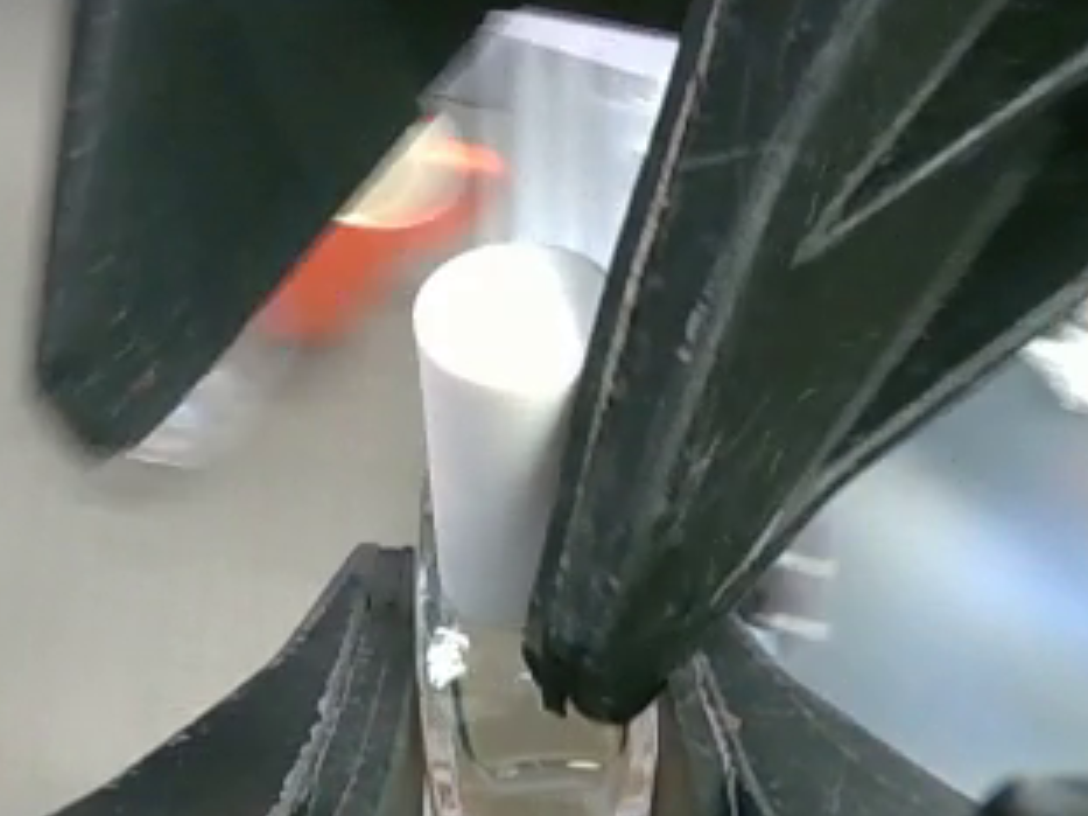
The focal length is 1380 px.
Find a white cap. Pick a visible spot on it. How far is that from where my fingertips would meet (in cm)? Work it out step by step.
Where the fingertips would meet: at (532, 578), depth ≈ 14.9 cm
White cap: at (502, 316), depth ≈ 10.2 cm
Forward = object depth - fingertip depth = 10.2 - 14.9 = -4.7 cm
Right of the fingertips ≈ -0.1 cm
Down from the fingertips ≈ -2.5 cm
Total distance = sqrt(forward^2 + right^2 + down^2) = sqrt((-4.7)^2 + (-0.1)^2 + (-2.5)^2) = 5.3 cm
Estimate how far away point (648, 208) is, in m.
0.095
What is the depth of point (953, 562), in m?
0.688
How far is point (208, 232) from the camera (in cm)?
14.1
